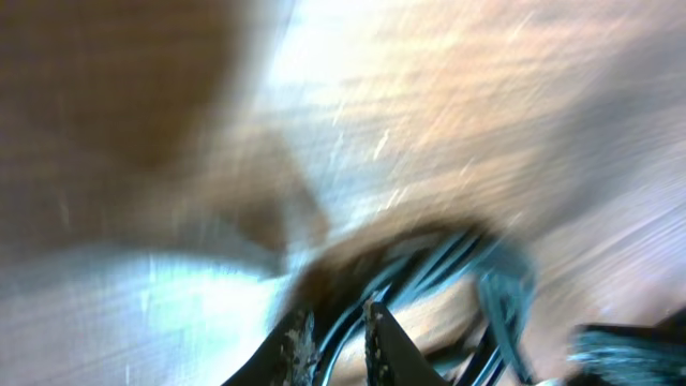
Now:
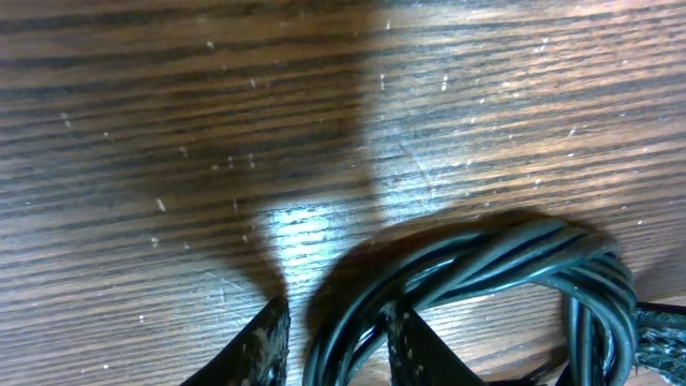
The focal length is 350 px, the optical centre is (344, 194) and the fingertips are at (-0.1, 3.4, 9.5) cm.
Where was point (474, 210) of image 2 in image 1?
[397, 222]
